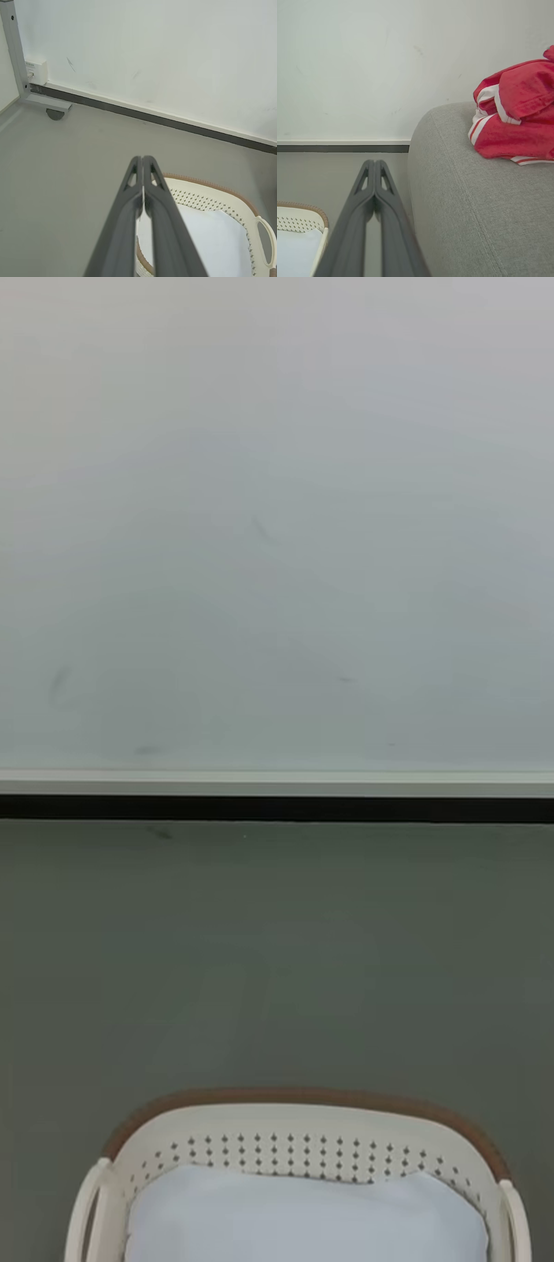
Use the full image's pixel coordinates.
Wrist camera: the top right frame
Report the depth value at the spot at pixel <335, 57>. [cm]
63.1 cm
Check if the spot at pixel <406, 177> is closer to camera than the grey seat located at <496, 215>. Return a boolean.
false
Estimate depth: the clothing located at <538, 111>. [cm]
27.9 cm
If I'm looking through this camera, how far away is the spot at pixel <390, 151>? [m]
0.866 m
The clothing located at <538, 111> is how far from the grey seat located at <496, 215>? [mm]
147 mm
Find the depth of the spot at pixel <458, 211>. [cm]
27.1 cm
